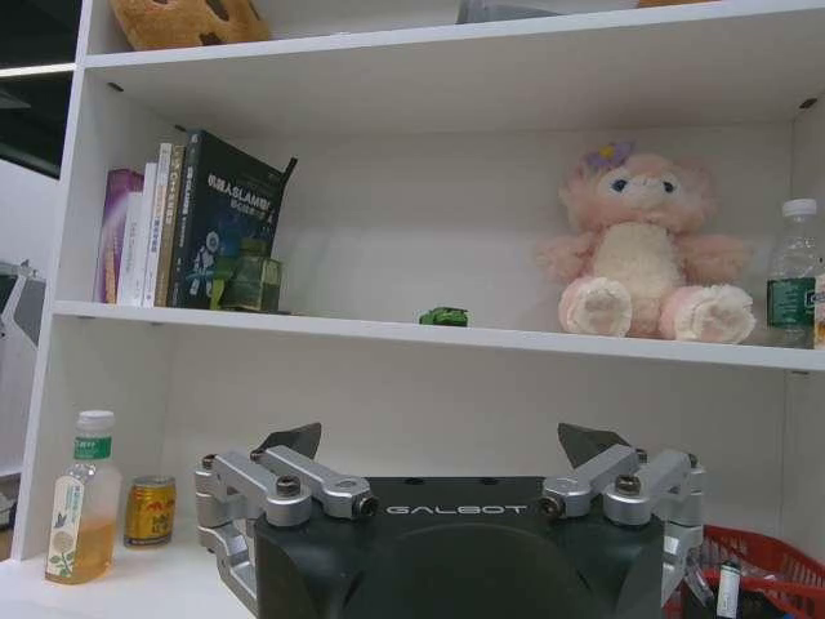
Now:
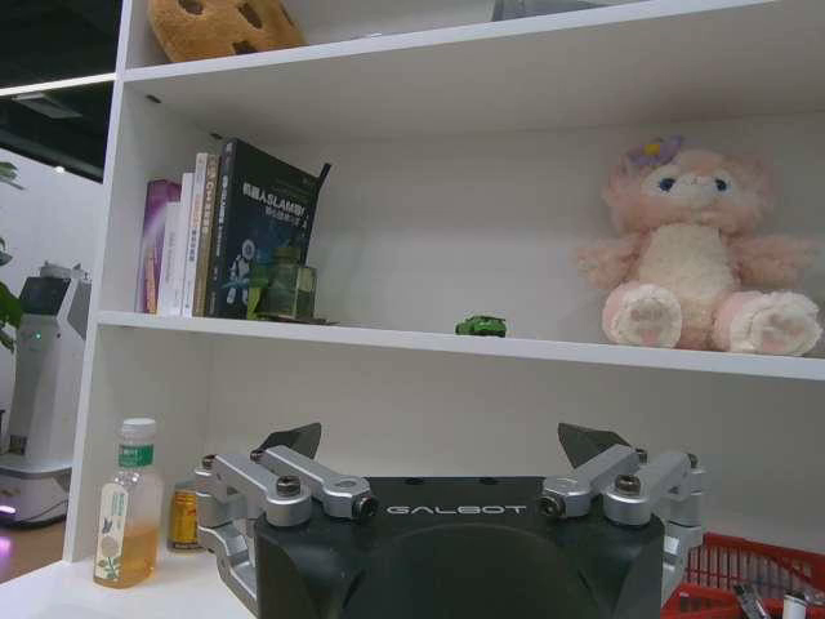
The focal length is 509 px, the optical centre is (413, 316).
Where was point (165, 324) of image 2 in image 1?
[126, 314]
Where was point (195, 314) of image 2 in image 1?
[157, 304]
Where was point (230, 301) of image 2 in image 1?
[193, 292]
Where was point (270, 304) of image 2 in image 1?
[234, 297]
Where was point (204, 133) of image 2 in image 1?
[166, 124]
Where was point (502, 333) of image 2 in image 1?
[463, 323]
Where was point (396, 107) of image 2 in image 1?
[363, 105]
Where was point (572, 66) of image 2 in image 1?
[533, 70]
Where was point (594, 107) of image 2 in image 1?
[553, 111]
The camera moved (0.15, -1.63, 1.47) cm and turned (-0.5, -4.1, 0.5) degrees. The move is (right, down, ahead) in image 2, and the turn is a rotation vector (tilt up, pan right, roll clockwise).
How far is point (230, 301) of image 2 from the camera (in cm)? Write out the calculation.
In image 1: (193, 292)
Lens distortion: small
Corrected for the turn = (193, 292) rotated by (0.5, 4.1, -0.5) degrees = (235, 290)
Disparity in y = 290 - 301 = -11 px
Pixels from centre = 290 - 316 = -26 px
Depth = (focal length * move down - pixels from centre * move ahead) / disparity = (509 * (-1.63) - (-26) * 1.47) / (-11) = (-829.67 - (-38.22)) / (-11) = -791.45 / (-11) = 72.0 cm
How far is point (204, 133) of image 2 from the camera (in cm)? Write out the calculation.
In image 1: (166, 124)
Lens distortion: small
Corrected for the turn = (166, 124) rotated by (0.5, 4.1, -0.5) degrees = (207, 127)
Disparity in y = 127 - 133 = -6 px, too small to triangulate
Depth by eye: about 87.1 cm
